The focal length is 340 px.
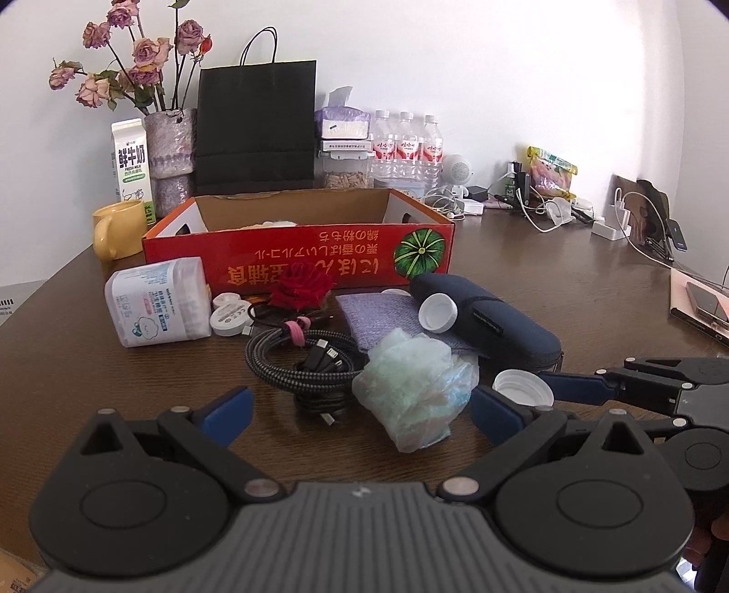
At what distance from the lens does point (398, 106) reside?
2.416ft

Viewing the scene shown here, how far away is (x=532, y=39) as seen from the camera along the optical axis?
680 mm

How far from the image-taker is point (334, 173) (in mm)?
682

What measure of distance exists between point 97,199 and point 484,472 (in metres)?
0.99

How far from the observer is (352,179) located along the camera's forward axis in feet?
2.27

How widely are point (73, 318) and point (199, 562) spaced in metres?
0.39

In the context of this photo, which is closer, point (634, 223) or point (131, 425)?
point (131, 425)

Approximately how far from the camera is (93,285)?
351 millimetres

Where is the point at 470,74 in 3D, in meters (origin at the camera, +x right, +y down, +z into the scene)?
(0.285, -0.608, 0.720)

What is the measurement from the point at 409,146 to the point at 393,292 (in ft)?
1.82

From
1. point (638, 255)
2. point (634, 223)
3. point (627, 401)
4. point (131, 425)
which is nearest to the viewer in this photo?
point (131, 425)

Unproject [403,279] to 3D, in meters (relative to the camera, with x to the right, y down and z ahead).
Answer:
(0.045, -0.027, 0.367)

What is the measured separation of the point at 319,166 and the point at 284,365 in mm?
565

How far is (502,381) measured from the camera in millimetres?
191

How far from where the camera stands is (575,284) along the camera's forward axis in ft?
1.34

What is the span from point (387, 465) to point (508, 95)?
38.50 inches

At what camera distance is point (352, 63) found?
66.3 cm

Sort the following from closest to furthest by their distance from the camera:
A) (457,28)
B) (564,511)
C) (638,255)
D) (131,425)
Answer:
(564,511) → (131,425) → (638,255) → (457,28)

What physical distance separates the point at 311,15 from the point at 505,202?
0.71m

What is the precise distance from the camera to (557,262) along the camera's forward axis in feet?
1.59

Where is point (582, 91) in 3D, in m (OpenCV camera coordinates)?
(0.721, -0.697, 0.775)

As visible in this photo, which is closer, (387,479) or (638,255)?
(387,479)

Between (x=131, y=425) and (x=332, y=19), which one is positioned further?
(x=332, y=19)
